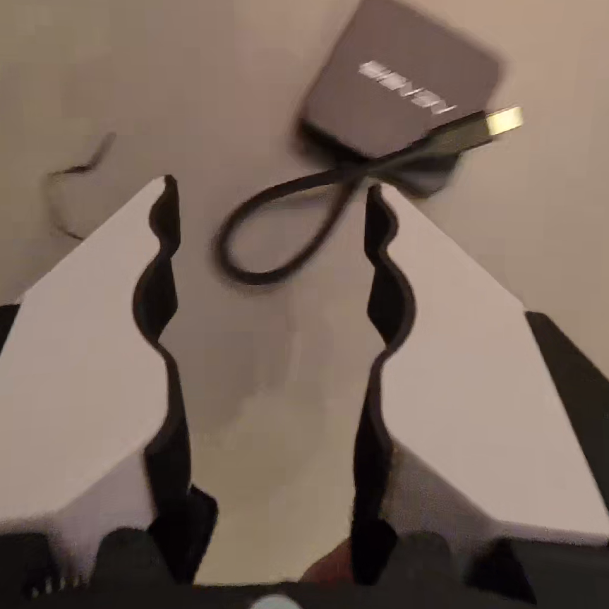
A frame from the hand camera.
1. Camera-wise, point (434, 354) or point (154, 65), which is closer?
Point (434, 354)
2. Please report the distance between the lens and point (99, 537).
0.068 meters
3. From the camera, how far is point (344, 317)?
0.213 meters
